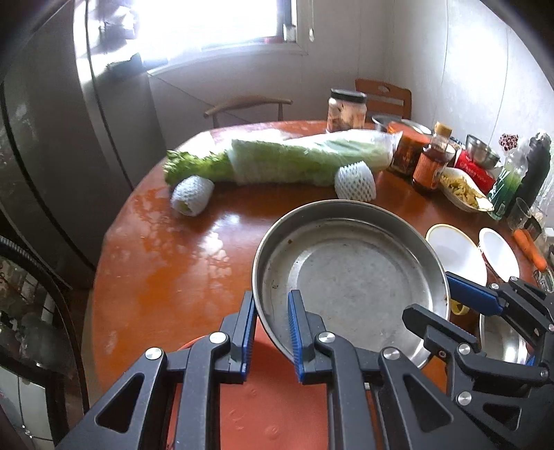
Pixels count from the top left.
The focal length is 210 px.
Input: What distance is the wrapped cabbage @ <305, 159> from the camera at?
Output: 30.0 cm
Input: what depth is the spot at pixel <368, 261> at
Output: 15.2 cm
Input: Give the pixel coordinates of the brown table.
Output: <166, 269>
